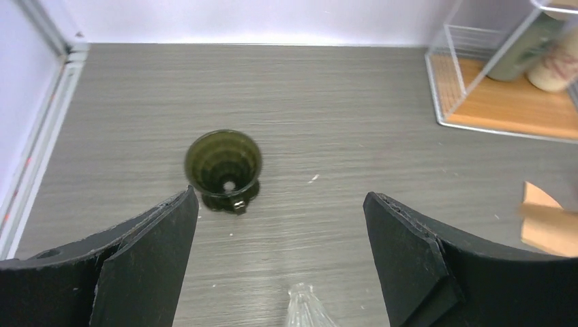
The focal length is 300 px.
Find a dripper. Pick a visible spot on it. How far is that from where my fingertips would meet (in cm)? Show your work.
Where the fingertips would meet: pixel (282, 200), depth ~ 14.9 cm
Dripper: pixel (223, 165), depth ~ 45.6 cm
Ahead = object depth - fingertip depth = 45.6 - 14.9 = 30.7 cm
Right of the fingertips ~ -9.7 cm
Down from the fingertips ~ -1.6 cm
Distance = sqrt(ahead**2 + right**2 + down**2) = sqrt(30.7**2 + (-9.7)**2 + (-1.6)**2) = 32.2 cm
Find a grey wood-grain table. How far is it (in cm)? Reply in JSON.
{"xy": [327, 103], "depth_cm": 57.4}
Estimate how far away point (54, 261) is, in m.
0.07
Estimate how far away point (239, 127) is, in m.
0.53
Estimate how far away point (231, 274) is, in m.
0.41
